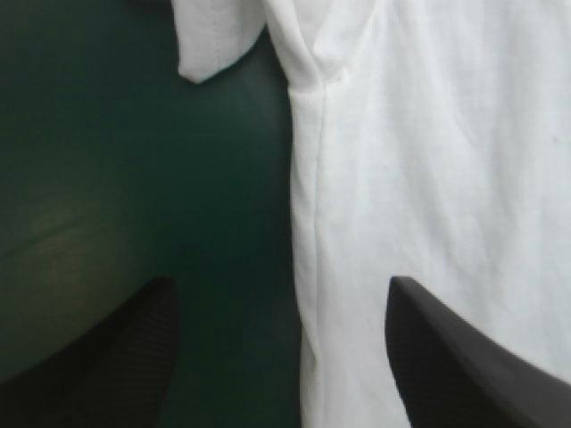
The distance from the camera to the spot at pixel (102, 304) is 6.1 in.
Measured in 3D, the distance from the spot at pixel (421, 119) to the spot at pixel (83, 342) is 5.0 in.
The camera's distance to the spot at pixel (83, 342) comes out to 3.3 in.
The straight-line distance between the spot at pixel (98, 373) and the spot at pixel (434, 30) is 5.8 in.
